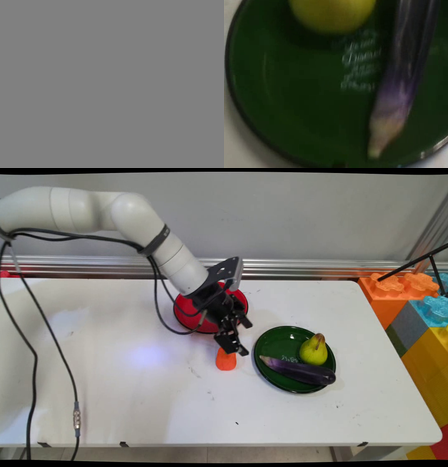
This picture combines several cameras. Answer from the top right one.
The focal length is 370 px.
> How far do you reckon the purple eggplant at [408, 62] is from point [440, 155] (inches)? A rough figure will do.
About 3 in
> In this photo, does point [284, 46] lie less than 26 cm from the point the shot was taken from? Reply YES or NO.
NO
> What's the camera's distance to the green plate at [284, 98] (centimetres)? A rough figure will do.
About 33 cm
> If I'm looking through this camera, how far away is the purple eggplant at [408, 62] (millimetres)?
About 311 mm
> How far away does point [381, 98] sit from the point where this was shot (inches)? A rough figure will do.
About 12 in
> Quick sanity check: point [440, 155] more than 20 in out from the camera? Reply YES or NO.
NO
